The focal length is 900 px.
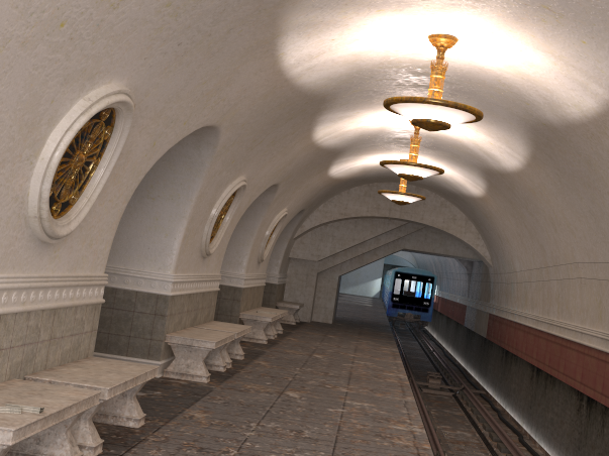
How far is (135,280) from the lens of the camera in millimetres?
10840

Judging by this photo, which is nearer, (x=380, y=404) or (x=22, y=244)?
(x=22, y=244)

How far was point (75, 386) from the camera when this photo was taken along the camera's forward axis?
6514mm

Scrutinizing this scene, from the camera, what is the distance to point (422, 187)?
902 inches

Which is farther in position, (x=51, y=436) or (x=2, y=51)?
(x=51, y=436)

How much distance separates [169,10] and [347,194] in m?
17.3

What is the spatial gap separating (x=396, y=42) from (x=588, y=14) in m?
2.60

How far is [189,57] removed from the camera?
7099mm

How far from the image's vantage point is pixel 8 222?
581 cm

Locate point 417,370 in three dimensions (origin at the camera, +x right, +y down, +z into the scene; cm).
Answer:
(343, 433, 2704)

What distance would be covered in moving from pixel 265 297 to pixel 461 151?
28.6 feet

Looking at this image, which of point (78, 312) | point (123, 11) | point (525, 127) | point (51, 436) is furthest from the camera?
point (525, 127)

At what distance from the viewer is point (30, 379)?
6543 millimetres

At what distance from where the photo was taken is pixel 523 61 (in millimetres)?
8856

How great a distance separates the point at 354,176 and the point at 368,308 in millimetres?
20552

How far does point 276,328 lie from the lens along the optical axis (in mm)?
19681

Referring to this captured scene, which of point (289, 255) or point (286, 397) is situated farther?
point (289, 255)

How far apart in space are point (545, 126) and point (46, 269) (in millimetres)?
6432

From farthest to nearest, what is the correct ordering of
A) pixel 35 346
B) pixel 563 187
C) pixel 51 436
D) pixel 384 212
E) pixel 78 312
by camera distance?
1. pixel 384 212
2. pixel 563 187
3. pixel 78 312
4. pixel 35 346
5. pixel 51 436

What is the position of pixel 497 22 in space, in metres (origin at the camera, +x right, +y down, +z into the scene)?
(1.75, -1.87, 8.01)

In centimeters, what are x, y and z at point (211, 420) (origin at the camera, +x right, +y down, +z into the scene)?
(-86, 180, 850)

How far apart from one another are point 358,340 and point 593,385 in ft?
29.4

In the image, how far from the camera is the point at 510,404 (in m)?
19.1
